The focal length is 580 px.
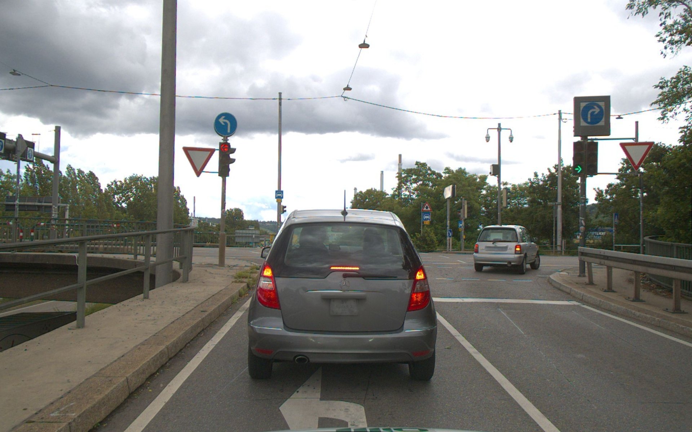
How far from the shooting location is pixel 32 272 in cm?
1752

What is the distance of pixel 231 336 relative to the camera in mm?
7286

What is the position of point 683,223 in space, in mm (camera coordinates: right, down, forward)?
(8491, 254, 14902)

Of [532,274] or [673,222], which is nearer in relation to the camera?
[673,222]

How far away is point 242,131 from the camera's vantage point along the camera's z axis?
50.4 feet

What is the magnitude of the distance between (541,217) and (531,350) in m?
44.4

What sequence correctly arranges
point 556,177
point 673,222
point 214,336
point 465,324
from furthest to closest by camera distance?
point 556,177 > point 673,222 > point 465,324 > point 214,336

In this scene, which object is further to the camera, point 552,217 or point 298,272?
point 552,217

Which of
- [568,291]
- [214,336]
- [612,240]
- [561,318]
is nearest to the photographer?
[214,336]

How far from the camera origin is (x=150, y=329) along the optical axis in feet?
21.8

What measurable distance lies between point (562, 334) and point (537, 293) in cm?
473

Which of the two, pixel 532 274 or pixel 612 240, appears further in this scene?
pixel 612 240

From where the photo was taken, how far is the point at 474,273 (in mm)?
17090

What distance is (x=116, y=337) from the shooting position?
6.24 metres

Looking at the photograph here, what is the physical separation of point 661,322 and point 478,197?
46754mm

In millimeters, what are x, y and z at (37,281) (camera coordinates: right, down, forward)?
(-9636, 2023, 17864)

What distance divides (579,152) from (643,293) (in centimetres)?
541

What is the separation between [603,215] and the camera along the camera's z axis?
166ft

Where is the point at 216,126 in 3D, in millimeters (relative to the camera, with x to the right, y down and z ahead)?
(-3536, -2141, 15231)

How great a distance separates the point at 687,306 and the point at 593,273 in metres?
6.78

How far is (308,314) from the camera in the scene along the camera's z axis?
5031 millimetres

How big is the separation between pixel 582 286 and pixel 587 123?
188 inches

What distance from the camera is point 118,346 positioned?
579cm
